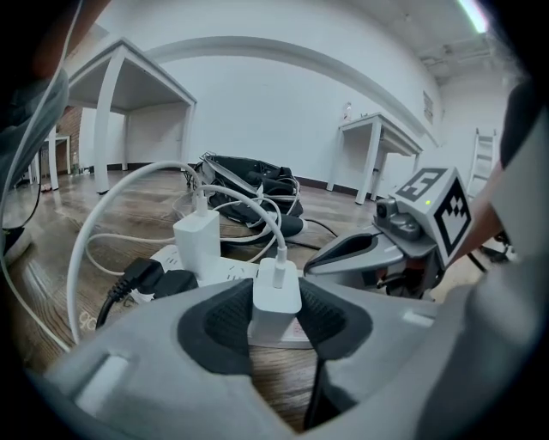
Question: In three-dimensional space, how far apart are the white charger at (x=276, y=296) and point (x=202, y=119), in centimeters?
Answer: 157.6

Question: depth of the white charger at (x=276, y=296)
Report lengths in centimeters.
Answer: 8.2

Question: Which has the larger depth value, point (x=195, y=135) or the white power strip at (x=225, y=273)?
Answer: point (x=195, y=135)

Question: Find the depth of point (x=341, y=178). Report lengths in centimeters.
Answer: 144.0

